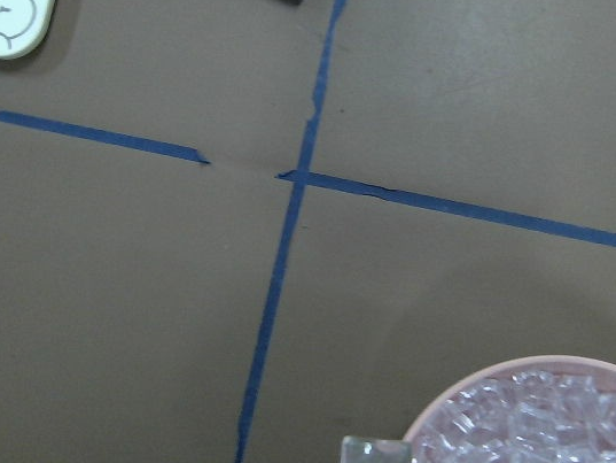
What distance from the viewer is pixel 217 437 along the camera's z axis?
39.8 centimetres

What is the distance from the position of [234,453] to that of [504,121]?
1.046ft

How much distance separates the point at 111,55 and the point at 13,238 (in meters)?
0.168

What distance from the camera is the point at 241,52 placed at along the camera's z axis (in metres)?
0.427

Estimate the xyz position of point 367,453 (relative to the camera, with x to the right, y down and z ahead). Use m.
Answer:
(0.019, 0.071, 0.169)

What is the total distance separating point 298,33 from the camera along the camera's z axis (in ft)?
1.386

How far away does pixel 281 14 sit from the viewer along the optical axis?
1.398ft

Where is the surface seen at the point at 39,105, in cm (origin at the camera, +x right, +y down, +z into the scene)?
(-22.1, -10.4, 44.5)

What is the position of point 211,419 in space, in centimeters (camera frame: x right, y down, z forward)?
(-7.2, 14.1, 40.0)

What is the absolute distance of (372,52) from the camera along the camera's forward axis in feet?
1.354

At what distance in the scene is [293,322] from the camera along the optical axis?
40.0 cm

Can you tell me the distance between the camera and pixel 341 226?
1.320 ft

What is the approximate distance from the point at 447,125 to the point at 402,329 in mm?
157

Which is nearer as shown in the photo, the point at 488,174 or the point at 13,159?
the point at 488,174

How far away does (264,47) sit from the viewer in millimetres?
425

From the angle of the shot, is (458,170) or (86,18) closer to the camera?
(458,170)

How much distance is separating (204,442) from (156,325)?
9.5 cm

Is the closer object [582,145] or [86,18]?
[582,145]

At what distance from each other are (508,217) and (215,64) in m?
0.258

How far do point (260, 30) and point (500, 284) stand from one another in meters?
0.271

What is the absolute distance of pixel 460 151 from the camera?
39.6cm
